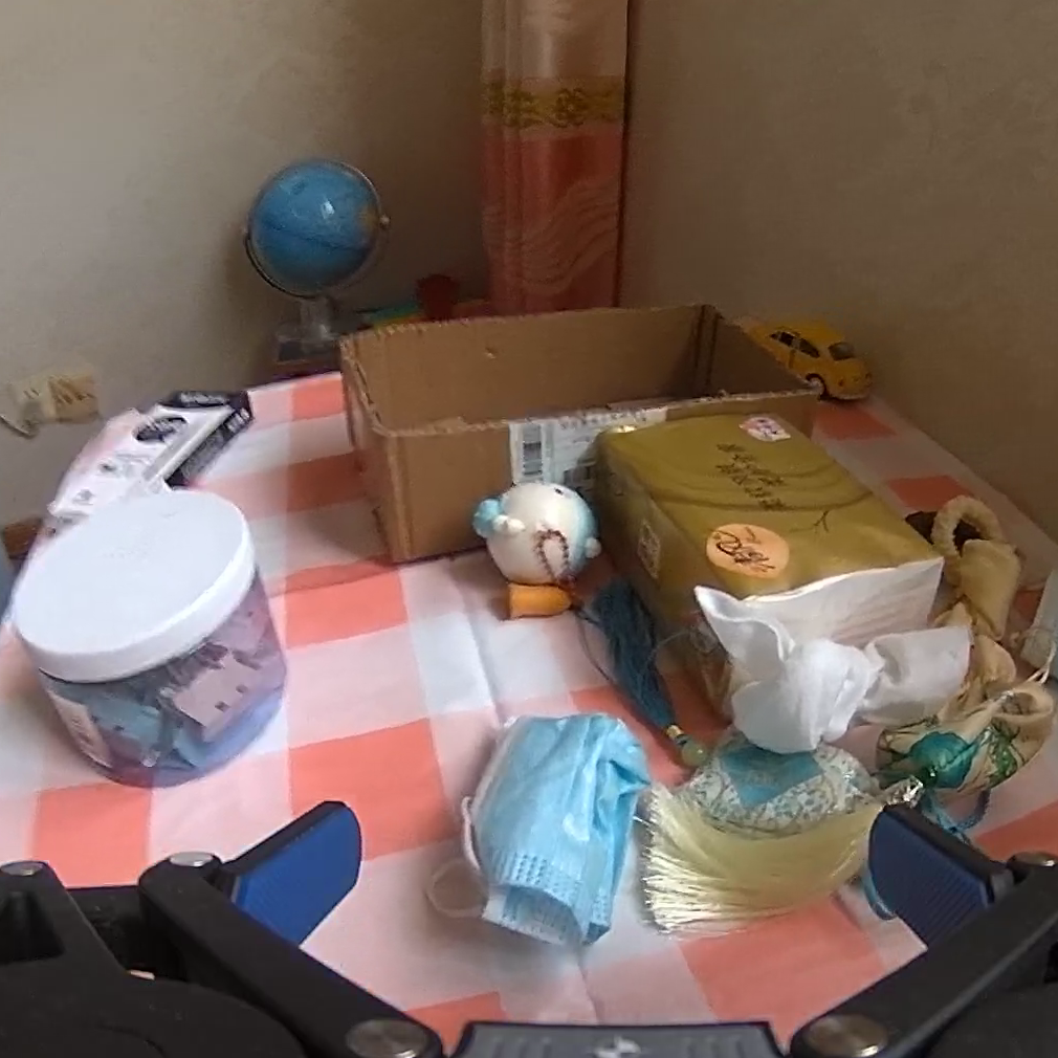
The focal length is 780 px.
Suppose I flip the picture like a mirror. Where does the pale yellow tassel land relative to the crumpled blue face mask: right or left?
left
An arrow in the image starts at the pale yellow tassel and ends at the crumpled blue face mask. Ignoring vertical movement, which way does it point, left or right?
left
